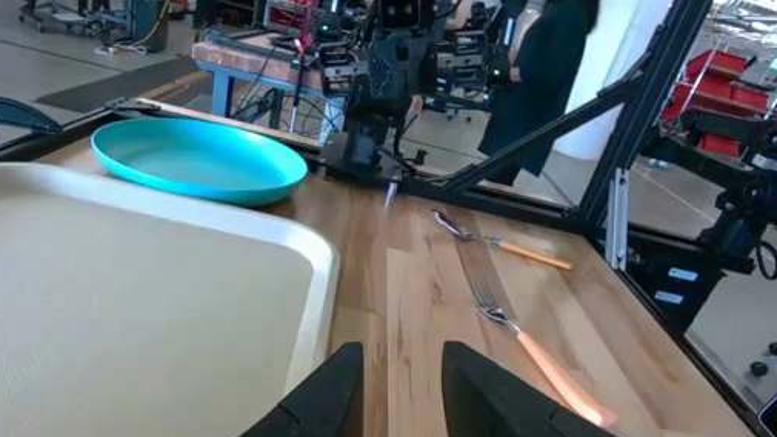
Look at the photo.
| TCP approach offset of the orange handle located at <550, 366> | 273 mm |
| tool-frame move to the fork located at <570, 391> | right by 153 mm, down by 162 mm, forward by 244 mm |
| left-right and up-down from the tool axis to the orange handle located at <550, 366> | right by 146 mm, down by 156 mm |
